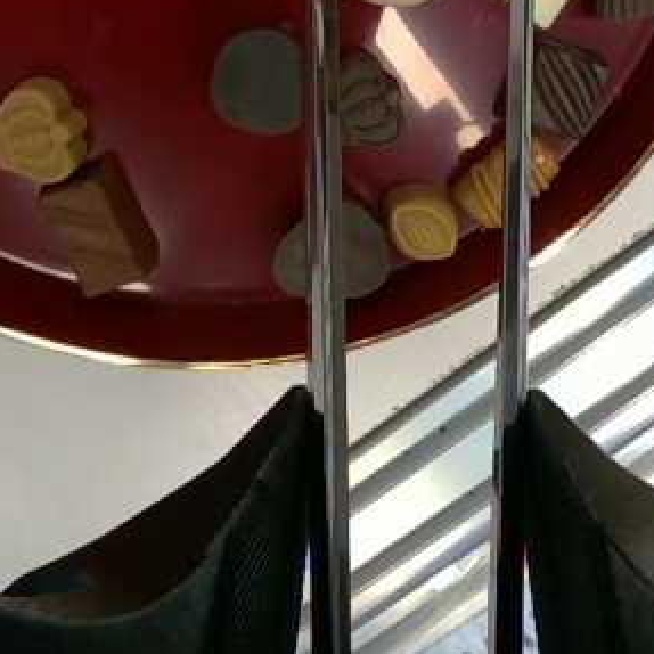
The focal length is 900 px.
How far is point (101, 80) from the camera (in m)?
0.249
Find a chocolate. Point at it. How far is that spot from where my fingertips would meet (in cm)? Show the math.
Where the fingertips would meet: pixel (414, 415), depth ≈ 14.9 cm
Chocolate: pixel (96, 215), depth ≈ 24.9 cm
Ahead = object depth − fingertip depth = 24.9 − 14.9 = 10.0 cm
Right of the fingertips ≈ -9.1 cm
Down from the fingertips ≈ -4.3 cm
Straight-line distance = √(ahead² + right² + down²) = √(10.0² + (-9.1)² + (-4.3)²) = 14.2 cm
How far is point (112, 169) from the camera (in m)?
0.255
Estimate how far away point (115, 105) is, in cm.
25.2
